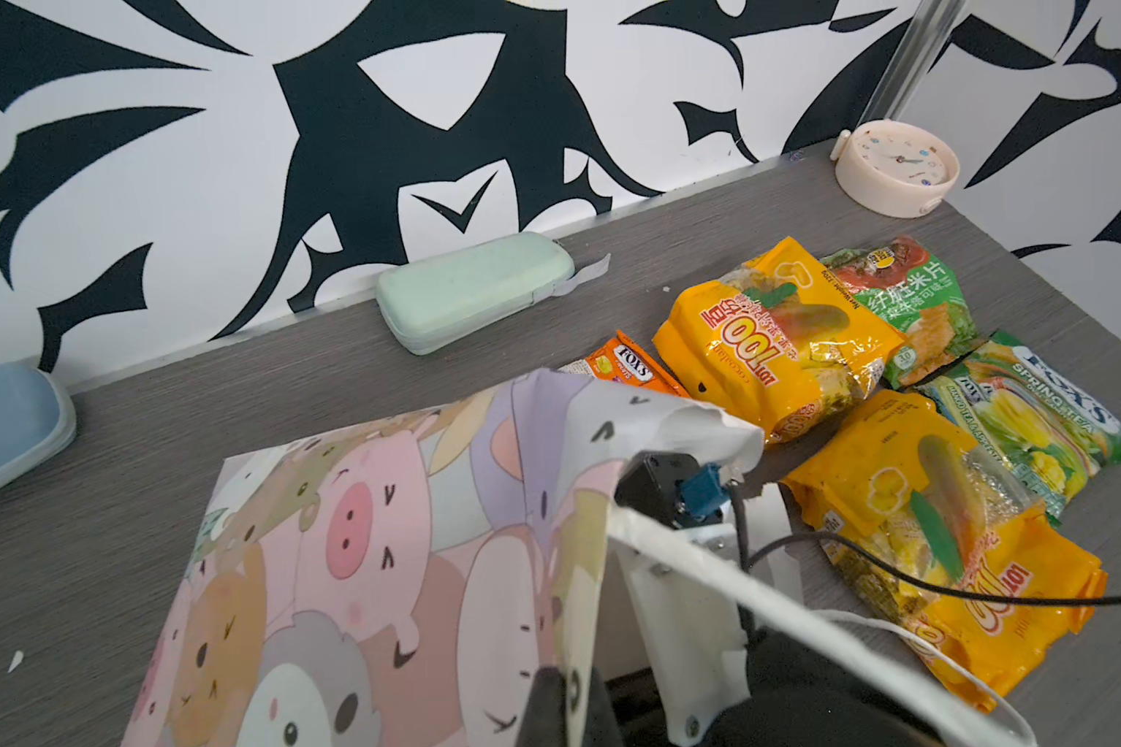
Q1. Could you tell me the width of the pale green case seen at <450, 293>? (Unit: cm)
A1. 7.0

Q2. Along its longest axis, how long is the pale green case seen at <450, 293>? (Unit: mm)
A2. 170

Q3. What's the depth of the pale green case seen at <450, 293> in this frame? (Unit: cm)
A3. 42.2

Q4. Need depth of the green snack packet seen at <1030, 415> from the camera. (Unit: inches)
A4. 15.8

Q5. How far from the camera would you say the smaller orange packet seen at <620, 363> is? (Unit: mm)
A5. 425

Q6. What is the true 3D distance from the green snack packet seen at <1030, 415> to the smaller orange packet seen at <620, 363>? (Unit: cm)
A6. 33.7

